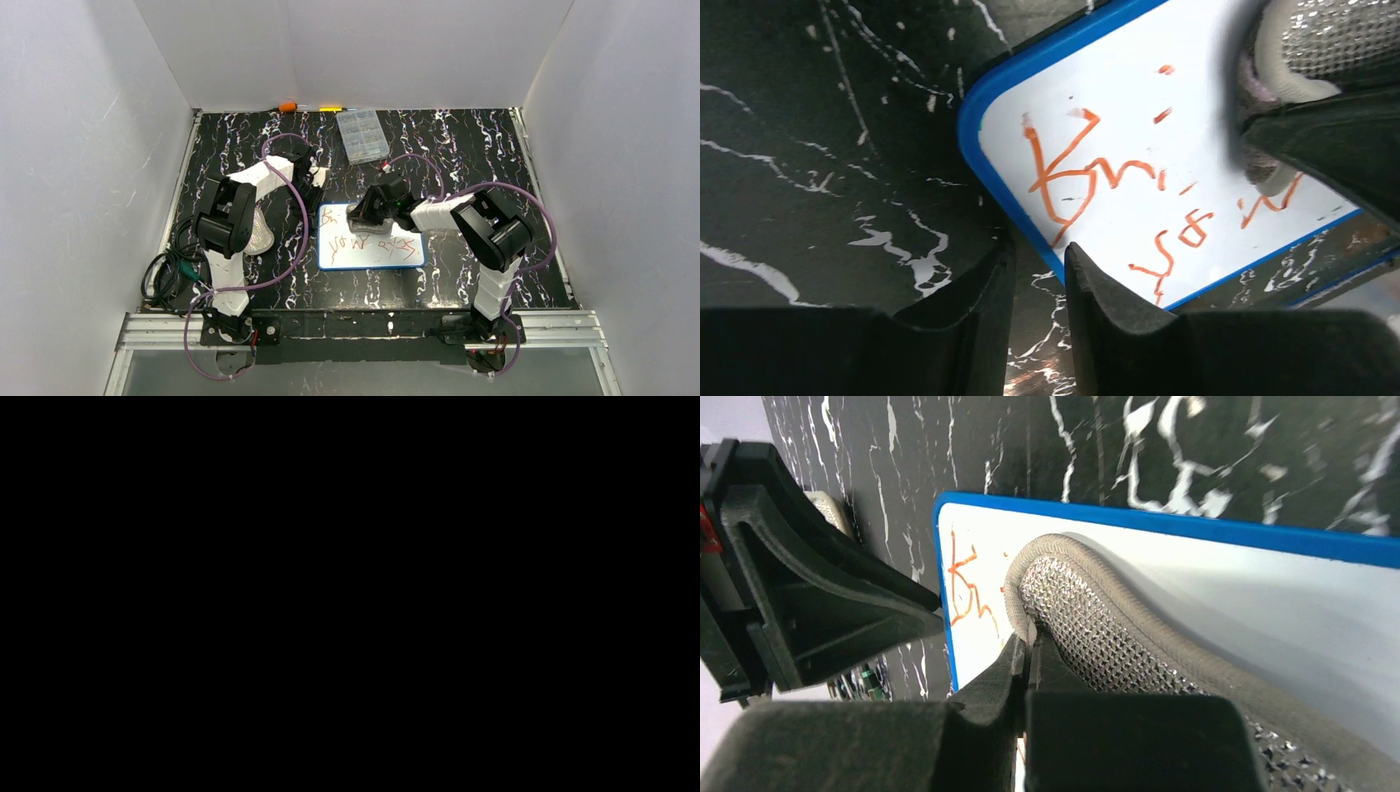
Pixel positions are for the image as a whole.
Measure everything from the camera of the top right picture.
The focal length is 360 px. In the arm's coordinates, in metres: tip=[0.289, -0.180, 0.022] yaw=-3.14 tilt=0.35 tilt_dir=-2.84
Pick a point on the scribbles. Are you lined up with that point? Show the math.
Scribbles: pixel (1064, 169)
Going straight down, the gripper lands at: (1036, 242)
Gap right in the picture ≈ 0.010 m
Gap up in the picture ≈ 0.037 m
Picture right, in the arm's axes = (cos(yaw), sin(yaw)) = (cos(-3.14), sin(-3.14)) = (-1.000, -0.002)
Picture up, in the arm's axes = (-sin(yaw), cos(yaw)) = (0.002, -1.000)
Move = gap right × picture right + gap up × picture up = 0.010 × (-1.000, -0.002) + 0.037 × (0.002, -1.000) = (-0.010, -0.037) m
Goal = tip + move = (0.289, -0.180) + (-0.010, -0.037) = (0.279, -0.217) m
Length of the move = √((-0.010)² + (-0.037)²) = 0.038 m
Lined up (within 0.02 m)? 0.038 ≥ 0.02, so no
